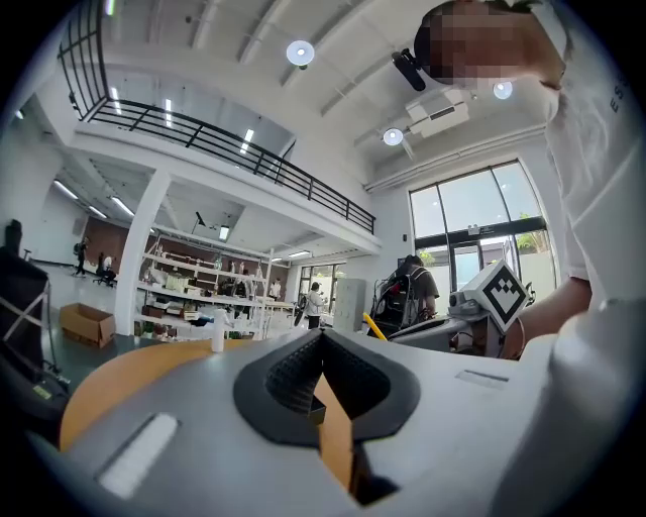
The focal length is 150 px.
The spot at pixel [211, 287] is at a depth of 566.3 centimeters.
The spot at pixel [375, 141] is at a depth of 400.7 centimeters.
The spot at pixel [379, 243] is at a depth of 449.6 centimeters.
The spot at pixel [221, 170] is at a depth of 188.5 centimeters.
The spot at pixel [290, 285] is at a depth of 608.2 centimeters.
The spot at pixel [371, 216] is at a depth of 479.8 centimeters.
